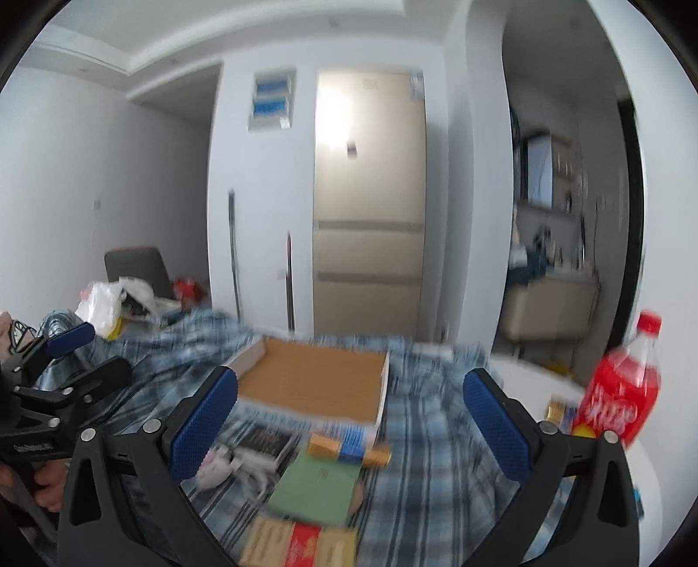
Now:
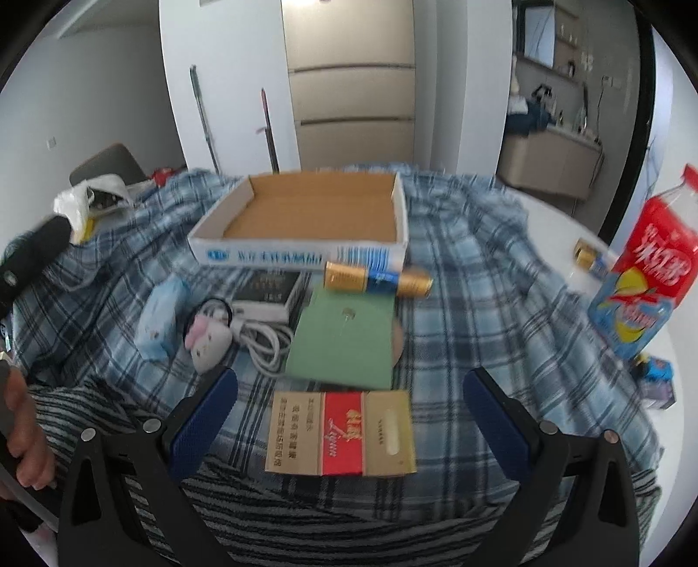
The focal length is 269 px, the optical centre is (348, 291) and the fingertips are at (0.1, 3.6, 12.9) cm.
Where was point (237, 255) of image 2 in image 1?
[245, 408]
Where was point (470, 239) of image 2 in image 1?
[441, 417]
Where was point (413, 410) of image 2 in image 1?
[362, 545]
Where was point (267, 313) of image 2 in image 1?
[261, 462]
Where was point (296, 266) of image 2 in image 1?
[290, 429]
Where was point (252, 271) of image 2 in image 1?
[254, 424]
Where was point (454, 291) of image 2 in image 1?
[416, 463]
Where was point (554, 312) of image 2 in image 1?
[498, 478]
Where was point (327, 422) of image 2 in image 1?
[292, 541]
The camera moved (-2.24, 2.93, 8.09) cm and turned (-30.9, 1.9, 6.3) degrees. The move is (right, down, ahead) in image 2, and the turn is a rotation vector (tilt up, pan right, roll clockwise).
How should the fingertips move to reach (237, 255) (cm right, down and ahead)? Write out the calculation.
Match in image 1: (245, 408)
Lens distortion: too large to triangulate
Depth ≈ 26.4 cm
Right of the camera ≈ -11.6 cm
Down from the camera ≈ -3.8 cm
Offset = (right, down, depth) - fingertips = (-11.6, -3.8, 26.4) - (0.1, 3.6, 12.9) = (-11.7, -7.4, 13.5) cm
Between the fingers? no
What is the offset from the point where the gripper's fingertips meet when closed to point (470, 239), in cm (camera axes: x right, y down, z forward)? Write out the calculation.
Match in image 1: (441, 417)
Lens distortion: noticeable, but triangulation still works here
Corrected for the turn = (441, 417) rotated by (30.9, -1.9, -6.3) degrees = (428, 254)
Disparity in x = 428 - 470 = -42 px
Pixels from centre = 428 - 348 = 80 px
Depth = (focal length × move right - pixels from centre × move ahead) / disparity = (269 × (-2.24) - 80 × 8.09) / (-42) = (-602.56 - 647.2) / (-42) = -1249.76 / (-42) = 29.8 cm
Right of the camera ≈ 14.9 cm
Down from the camera ≈ -6.3 cm
Offset = (right, down, depth) - fingertips = (14.9, -6.3, 29.8) - (0.1, 3.6, 12.9) = (14.8, -9.9, 16.9) cm
Between the fingers? no
